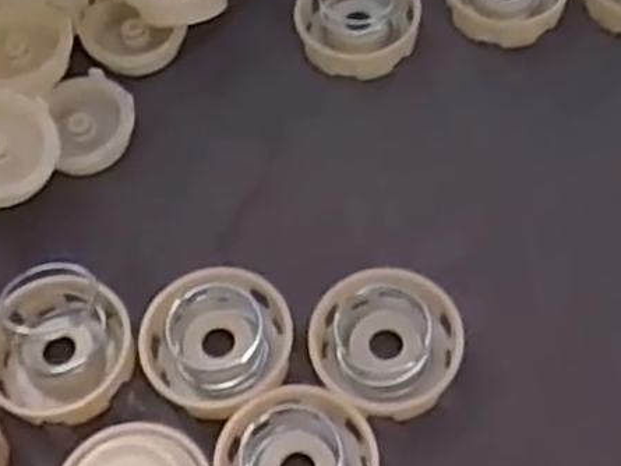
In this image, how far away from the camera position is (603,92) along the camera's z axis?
480 millimetres

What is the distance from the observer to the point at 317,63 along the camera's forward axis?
0.491 meters

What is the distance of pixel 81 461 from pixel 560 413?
0.658ft

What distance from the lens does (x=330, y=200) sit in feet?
1.509

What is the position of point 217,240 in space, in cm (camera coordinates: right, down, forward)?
(-4.4, 0.4, 45.1)

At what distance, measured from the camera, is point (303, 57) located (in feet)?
1.638

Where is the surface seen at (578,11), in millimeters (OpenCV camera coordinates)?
(142, -117, 497)

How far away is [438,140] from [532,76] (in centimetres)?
6.3

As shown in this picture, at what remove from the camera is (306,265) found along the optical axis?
44.3cm

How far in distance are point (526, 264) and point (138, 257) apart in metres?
0.184

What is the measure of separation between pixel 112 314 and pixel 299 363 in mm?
85

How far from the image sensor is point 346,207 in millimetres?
458

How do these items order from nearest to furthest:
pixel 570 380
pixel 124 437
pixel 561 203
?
1. pixel 124 437
2. pixel 570 380
3. pixel 561 203

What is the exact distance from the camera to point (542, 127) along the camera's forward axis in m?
0.475

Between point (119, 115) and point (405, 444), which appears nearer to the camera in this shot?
point (405, 444)

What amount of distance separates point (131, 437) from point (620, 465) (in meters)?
0.206

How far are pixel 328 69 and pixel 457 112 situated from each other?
0.070m

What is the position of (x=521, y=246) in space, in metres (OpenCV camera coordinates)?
(0.101, 0.006, 0.450)

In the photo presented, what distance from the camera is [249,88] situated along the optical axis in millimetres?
493

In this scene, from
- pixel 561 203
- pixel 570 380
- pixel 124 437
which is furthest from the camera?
pixel 561 203

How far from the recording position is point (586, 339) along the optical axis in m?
0.420

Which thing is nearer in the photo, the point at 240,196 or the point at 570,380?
the point at 570,380

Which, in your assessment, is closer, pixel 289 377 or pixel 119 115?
pixel 289 377
